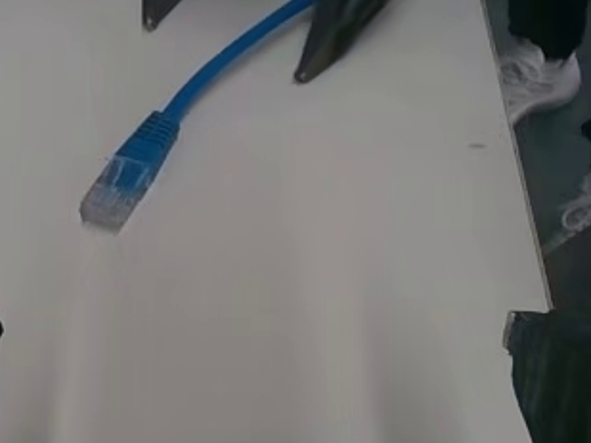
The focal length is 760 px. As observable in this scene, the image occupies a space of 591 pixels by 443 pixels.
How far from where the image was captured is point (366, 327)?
0.607 feet

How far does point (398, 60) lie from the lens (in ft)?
0.807

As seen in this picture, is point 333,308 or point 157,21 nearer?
point 333,308

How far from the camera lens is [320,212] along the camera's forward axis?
0.682ft

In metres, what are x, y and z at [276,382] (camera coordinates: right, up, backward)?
(-0.005, -0.038, -0.175)

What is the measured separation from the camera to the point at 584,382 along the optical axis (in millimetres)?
87

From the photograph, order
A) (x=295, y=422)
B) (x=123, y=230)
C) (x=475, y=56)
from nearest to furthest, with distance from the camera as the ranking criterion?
(x=295, y=422) < (x=123, y=230) < (x=475, y=56)

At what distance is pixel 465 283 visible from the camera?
0.194m

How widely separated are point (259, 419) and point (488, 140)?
108 millimetres

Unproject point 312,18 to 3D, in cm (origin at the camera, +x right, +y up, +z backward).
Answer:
(0.5, 6.8, -25.8)

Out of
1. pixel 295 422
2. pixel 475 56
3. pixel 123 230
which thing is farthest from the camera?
pixel 475 56

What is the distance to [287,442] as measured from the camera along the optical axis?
16.5cm

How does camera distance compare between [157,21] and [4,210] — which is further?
[157,21]

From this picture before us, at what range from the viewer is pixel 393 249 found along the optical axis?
200mm

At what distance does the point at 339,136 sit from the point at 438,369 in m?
0.078

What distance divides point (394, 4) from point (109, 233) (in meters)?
0.127

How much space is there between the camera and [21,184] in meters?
0.213

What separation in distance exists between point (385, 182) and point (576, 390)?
13.1 cm

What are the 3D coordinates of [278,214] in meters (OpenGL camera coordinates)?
(-0.005, 0.002, -0.207)

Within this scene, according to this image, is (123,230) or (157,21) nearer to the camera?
(123,230)

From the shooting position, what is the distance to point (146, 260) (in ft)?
0.645

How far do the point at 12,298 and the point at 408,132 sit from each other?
12.1 centimetres

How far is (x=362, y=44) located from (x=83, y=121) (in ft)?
0.302
